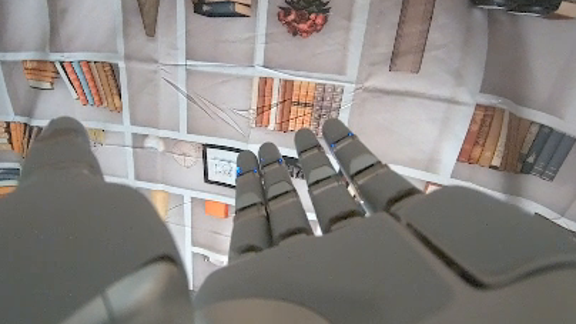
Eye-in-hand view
What's the depth to the point at x=174, y=53? Report lengths in cm. Reply in plain English.
The depth of the point at x=174, y=53 is 66.2 cm.
what is distance of the point at x=404, y=73 to the camera
Report lengths in cm. Reply in plain English.
The distance between the lens and the point at x=404, y=73 is 61.7 cm.
Checking: how far is the point at x=201, y=120 from the point at x=506, y=167? Report lengths in cm. Reply in plain English.
Measured point to point, the point at x=201, y=120 and the point at x=506, y=167 are 62.3 cm apart.
the camera and the point at x=234, y=132 less than 100 cm apart?
Yep.
